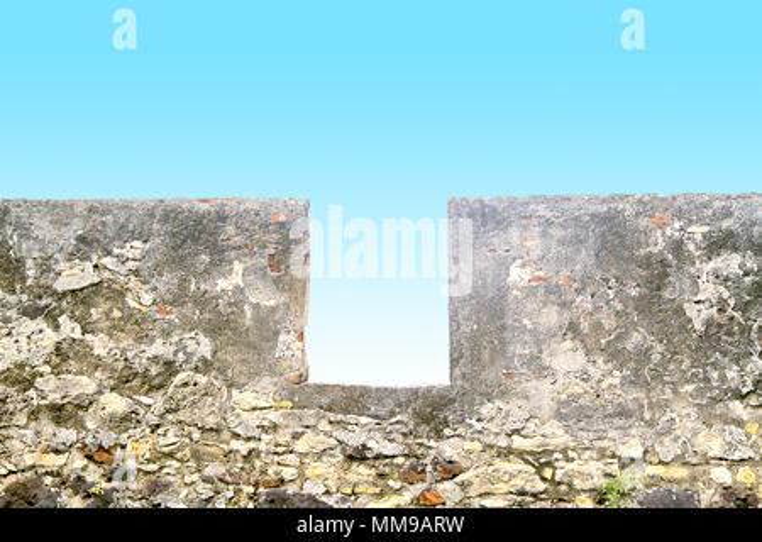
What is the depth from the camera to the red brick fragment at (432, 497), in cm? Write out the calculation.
Edge pixels: (417, 500), (445, 500)
Real size parallel to the image plane ≈ 15.0 cm
Size in pixels = 445 - 417 = 28 px
Focal length ≈ 690 px
Depth = focal length * real size / size in pixels = 690 * 15.0 / 28 = 369.6 cm
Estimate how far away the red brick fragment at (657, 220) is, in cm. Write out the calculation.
Edge pixels: (646, 219), (668, 223)
Real size parallel to the image plane ≈ 12.3 cm
Size in pixels = sqrt((668 - 646)^2 + (223 - 219)^2) = 22 px
Depth = focal length * real size / size in pixels = 690 * 12.3 / 22 = 385.8 cm
